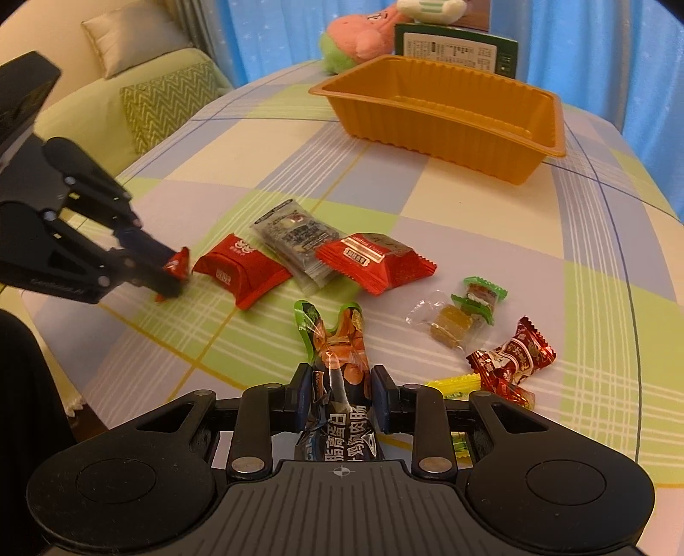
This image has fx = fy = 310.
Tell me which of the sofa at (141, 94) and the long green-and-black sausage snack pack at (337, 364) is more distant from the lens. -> I think the sofa.
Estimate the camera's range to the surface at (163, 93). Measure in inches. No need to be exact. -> The camera is 35 inches from the surface at (163, 93).
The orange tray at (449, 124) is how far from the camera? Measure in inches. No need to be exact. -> Its depth is about 10 inches.
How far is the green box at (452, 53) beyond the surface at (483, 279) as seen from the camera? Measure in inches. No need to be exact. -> About 7 inches.
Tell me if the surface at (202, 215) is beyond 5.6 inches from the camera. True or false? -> True.
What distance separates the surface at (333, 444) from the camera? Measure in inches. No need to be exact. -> The surface at (333, 444) sits about 5 inches away.
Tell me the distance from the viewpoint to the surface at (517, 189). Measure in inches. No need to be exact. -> It's 11 inches away.
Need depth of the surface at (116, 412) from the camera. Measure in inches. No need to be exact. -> About 6 inches from the camera.
